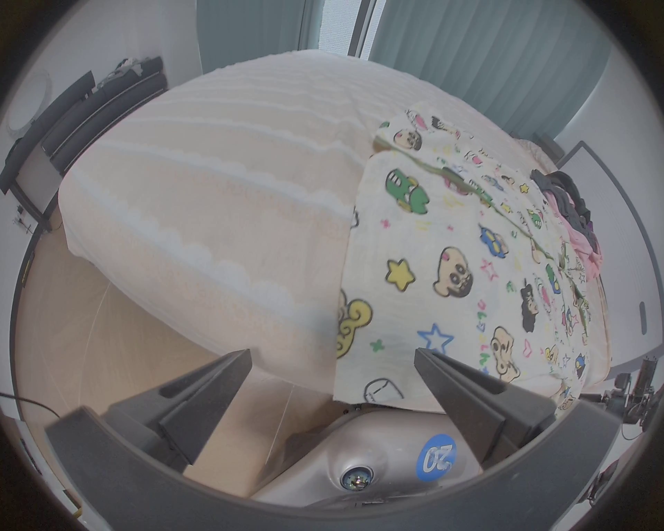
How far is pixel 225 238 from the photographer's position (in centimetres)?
10.8

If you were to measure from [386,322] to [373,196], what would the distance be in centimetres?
10.1

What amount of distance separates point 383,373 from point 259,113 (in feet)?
1.006

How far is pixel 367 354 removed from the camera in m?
0.093

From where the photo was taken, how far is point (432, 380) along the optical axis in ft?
0.228

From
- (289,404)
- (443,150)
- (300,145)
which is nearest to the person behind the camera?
(300,145)

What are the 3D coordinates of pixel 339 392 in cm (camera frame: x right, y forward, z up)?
(0.5, 9.9, -8.0)

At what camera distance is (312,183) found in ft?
0.457

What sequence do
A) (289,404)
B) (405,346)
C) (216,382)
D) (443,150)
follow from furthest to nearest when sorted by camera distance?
(289,404), (443,150), (405,346), (216,382)

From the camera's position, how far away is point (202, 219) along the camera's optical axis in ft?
0.360

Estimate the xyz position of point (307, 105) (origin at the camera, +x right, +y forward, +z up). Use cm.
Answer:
(-3.5, 20.9, 23.6)

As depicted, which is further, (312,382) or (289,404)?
(289,404)

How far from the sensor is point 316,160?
0.507ft

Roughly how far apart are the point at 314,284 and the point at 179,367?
567 mm

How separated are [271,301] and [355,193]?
4.16 inches

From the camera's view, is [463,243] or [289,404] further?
[289,404]

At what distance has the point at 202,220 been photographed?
4.30 inches

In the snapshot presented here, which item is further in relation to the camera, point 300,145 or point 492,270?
point 300,145

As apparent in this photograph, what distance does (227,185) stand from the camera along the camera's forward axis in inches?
4.90

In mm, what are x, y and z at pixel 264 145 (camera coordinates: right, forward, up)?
(-67, 154, 121)

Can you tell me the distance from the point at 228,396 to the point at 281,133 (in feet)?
0.756

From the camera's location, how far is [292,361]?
0.098 meters

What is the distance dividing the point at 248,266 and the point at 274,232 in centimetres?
2.8
